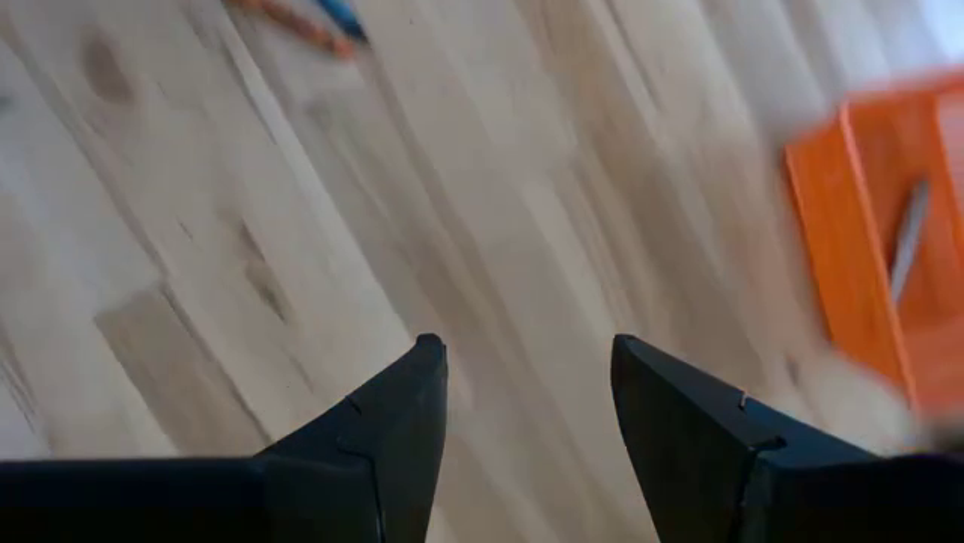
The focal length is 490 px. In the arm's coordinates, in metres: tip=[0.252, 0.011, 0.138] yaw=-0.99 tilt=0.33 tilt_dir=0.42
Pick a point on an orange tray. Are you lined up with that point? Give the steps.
Orange tray: at (889, 145)
Where the gripper would land: (495, 297)
Offset right in the picture ≈ 0.224 m
Offset up in the picture ≈ 0.085 m
Picture right, in the arm's axes = (cos(yaw), sin(yaw)) = (cos(-0.99), sin(-0.99)) = (0.549, -0.836)
Picture up, in the arm's axes = (-sin(yaw), cos(yaw)) = (0.836, 0.549)
Move = offset right * picture right + offset up * picture up = 0.224 * (0.549, -0.836) + 0.085 * (0.836, 0.549) = (0.194, -0.141) m
New position = tip + move = (0.252, 0.011) + (0.194, -0.141) = (0.446, -0.130) m
Length of the move = sqrt(0.194^2 + (-0.141)^2) = 0.240 m
Lined up (within 0.02 m)? 0.240 >= 0.02, so no
